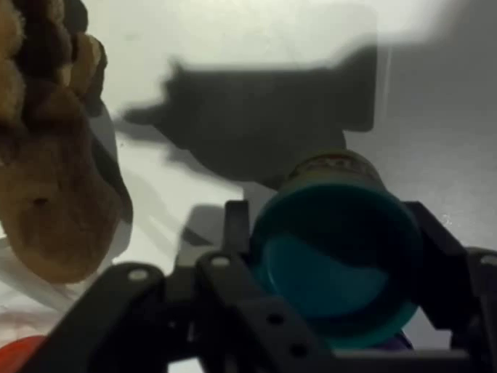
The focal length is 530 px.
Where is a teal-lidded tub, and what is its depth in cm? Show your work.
Pixel: (333, 251)
Edges: (276, 190), (415, 310)
Apparent size = sqrt((415 - 276)^2 + (310 - 190)^2) = 184 px
Real size: about 4.9 cm
Distance = focal length * real size / apparent size = 530 * 4.9 / 184 = 14.1 cm
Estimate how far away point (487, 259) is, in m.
0.125
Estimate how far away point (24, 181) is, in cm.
17.7
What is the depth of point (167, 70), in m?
0.215
